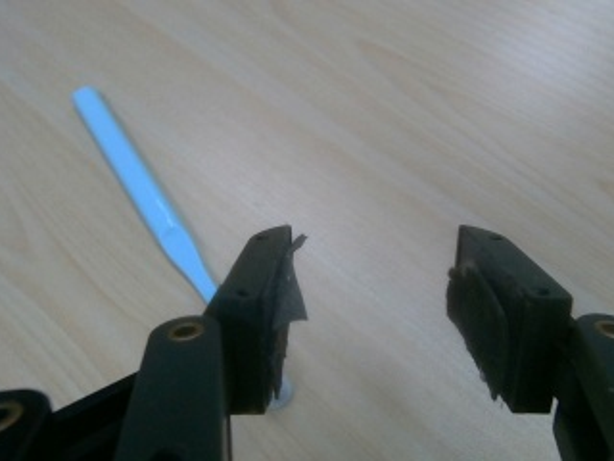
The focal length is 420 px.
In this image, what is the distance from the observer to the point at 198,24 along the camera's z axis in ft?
0.80

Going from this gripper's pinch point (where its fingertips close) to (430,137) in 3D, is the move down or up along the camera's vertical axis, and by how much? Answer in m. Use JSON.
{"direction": "up", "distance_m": 0.052}

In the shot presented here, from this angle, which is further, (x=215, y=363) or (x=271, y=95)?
(x=271, y=95)

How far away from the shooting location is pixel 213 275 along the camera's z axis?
184 millimetres

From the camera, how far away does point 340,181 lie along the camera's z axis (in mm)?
195

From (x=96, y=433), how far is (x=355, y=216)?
13.8 centimetres

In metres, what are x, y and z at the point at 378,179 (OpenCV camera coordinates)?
(0.034, -0.024, 0.192)

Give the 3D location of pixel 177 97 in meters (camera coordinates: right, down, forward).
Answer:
(-0.068, -0.071, 0.225)

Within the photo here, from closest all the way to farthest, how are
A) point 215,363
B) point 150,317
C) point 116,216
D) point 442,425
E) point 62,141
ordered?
point 215,363, point 442,425, point 150,317, point 116,216, point 62,141

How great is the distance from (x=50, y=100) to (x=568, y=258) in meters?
0.27

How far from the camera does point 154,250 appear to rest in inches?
7.53

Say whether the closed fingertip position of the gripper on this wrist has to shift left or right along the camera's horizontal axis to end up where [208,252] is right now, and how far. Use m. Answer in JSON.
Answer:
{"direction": "left", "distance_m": 0.061}

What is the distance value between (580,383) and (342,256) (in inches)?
4.78

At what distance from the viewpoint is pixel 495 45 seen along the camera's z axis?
0.22 m

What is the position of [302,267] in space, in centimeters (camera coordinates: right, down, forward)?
(-0.2, 1.6, 18.2)

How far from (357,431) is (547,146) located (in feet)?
0.50

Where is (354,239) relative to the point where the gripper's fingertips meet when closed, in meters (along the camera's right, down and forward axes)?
(0.004, -0.003, 0.070)

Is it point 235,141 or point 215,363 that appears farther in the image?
point 235,141

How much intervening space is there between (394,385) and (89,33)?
0.25 metres

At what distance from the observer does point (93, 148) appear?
8.59 inches

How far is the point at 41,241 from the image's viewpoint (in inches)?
7.75

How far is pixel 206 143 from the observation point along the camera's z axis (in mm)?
212

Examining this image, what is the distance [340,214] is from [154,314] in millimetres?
90

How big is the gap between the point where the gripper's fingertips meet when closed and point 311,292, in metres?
0.07

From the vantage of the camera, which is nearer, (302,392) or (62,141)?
(302,392)

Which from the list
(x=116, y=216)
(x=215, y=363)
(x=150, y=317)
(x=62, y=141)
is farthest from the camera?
(x=62, y=141)

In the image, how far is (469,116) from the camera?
201 mm
